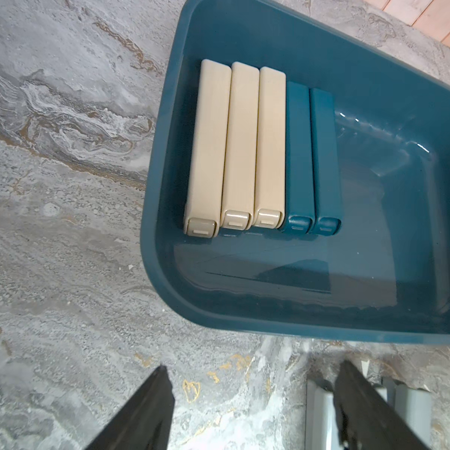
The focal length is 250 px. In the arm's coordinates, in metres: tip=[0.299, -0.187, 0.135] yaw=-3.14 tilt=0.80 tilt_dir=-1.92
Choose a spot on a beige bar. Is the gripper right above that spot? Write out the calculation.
Beige bar: pixel (202, 216)
Spot straight below the gripper: (205, 335)
Gap right in the image ≈ -0.012 m
Gap up in the image ≈ 0.082 m
Image right, in the arm's axes = (cos(yaw), sin(yaw)) = (cos(-3.14), sin(-3.14)) = (-1.000, -0.002)
Image up, in the arm's axes = (-sin(yaw), cos(yaw)) = (0.002, -1.000)
Move = gap right × image right + gap up × image up = -0.012 × (-1.000, -0.002) + 0.082 × (0.002, -1.000) = (0.012, -0.082) m
Target = tip + move = (0.299, -0.187) + (0.012, -0.082) = (0.311, -0.269) m
Distance to move = √(0.012² + (-0.082)²) = 0.083 m
Lined up (within 0.02 m)? 0.083 ≥ 0.02, so no
